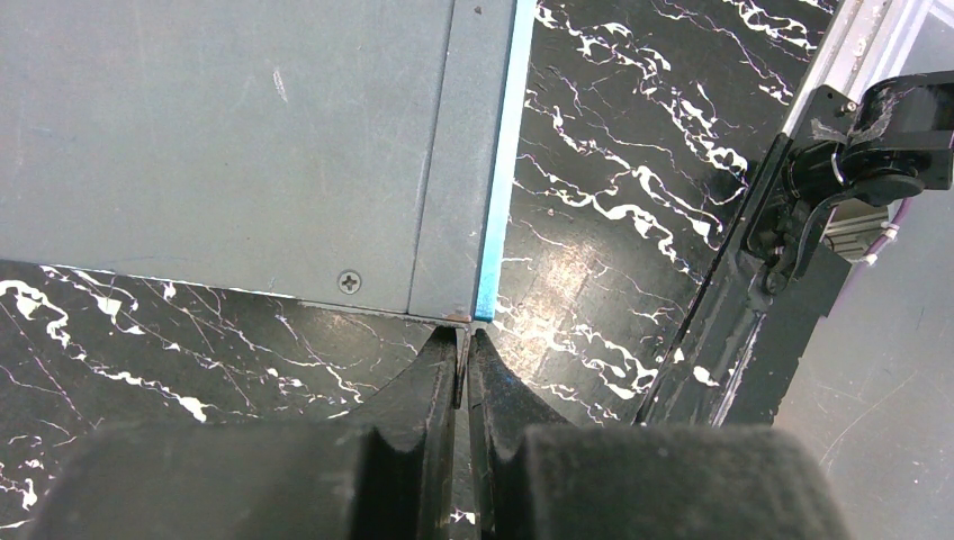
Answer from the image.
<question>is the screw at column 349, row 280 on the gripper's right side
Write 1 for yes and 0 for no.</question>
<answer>0</answer>
